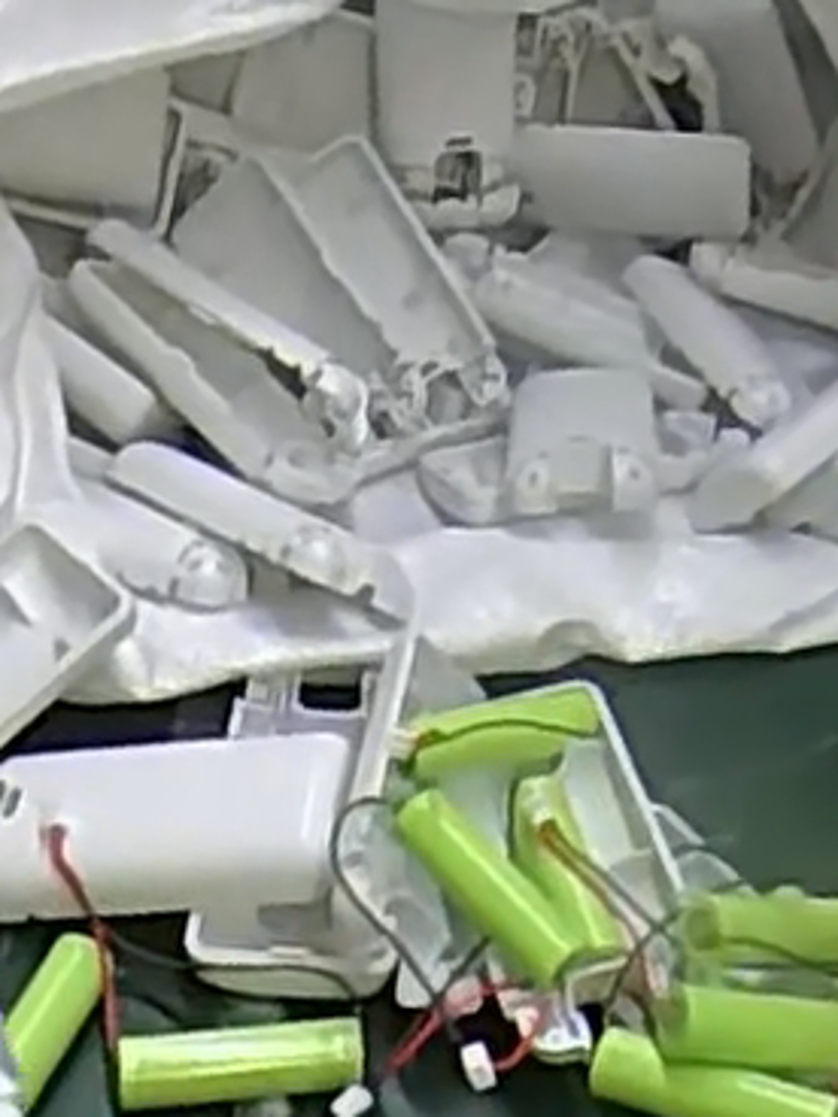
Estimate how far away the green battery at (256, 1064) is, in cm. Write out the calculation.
Edge pixels: (116, 1075), (364, 1053)
Actual span ≈ 5.1 cm
Span in pixels = √((364 - 116)² + (1075 - 1053)²) = 249 px
Focal length ≈ 1900 px
Distance from the camera = focal length · actual span / span in pixels = 1900 · 5.1 / 249 = 38.9 cm
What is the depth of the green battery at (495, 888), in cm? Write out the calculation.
Edge pixels: (403, 801), (566, 974)
Actual span ≈ 5.0 cm
Span in pixels = √((566 - 403)² + (974 - 801)²) = 238 px
Distance from the camera = focal length · actual span / span in pixels = 1900 · 5.0 / 238 = 39.9 cm
